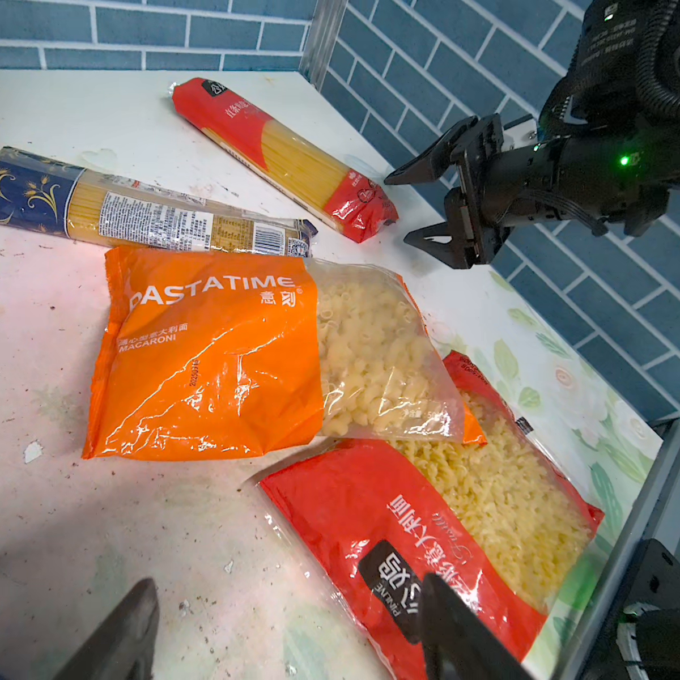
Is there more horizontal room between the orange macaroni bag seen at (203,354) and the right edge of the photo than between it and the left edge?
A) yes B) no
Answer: A
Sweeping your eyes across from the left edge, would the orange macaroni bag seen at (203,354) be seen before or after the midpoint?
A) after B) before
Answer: B
